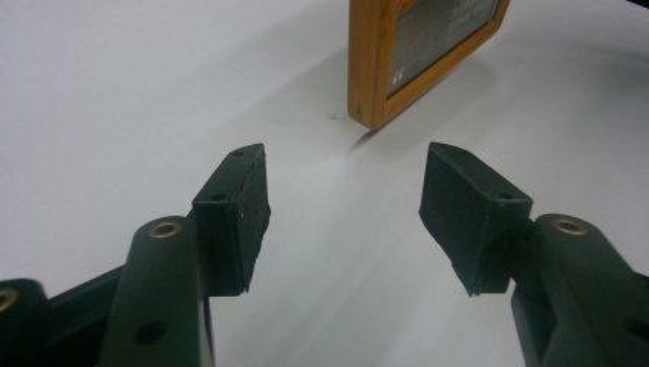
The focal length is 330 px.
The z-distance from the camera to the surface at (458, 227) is nine centimetres.
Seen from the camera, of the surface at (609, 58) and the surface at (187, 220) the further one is the surface at (609, 58).
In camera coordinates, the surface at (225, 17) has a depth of thirty centimetres.
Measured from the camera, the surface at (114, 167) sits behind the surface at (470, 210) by eleven centimetres.
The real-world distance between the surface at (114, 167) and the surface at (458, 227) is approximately nineteen centimetres.
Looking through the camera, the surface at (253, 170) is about nine centimetres away.
